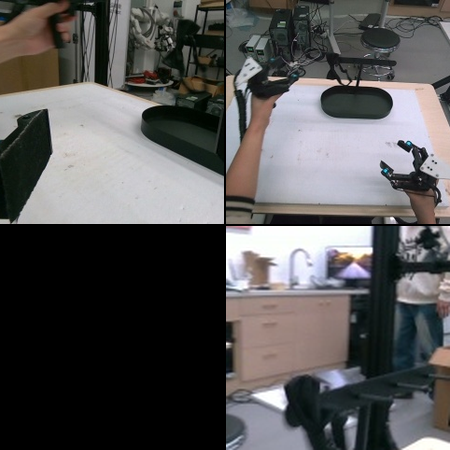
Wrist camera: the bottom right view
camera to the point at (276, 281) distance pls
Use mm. The point at (276, 281) lies at roughly 3607 millimeters from the camera.
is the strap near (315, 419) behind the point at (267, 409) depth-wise No.
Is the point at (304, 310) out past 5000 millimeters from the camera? No.
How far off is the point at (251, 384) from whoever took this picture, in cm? The point at (251, 384) is at a depth of 293.3 centimeters.
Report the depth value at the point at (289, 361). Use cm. From the viewpoint of this photo, the point at (289, 361) is 319.9 centimeters away.
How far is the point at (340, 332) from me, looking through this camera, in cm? The distance from the camera to the point at (340, 332) is 359.6 centimeters.
